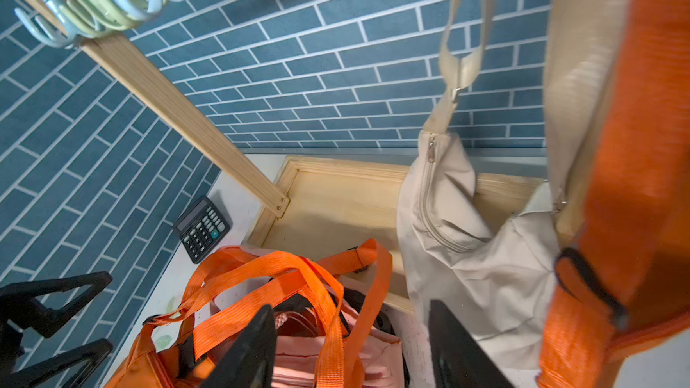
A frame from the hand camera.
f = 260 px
The gripper needs to line up with the beige sling bag at column 473, row 276; what side-to-side move does that take? Give it in m. -> 0.161 metres to the right
Would the gripper still be short of the beige sling bag at column 473, row 276 after advancing 0.083 metres in the direction it points? Yes or no? -> yes
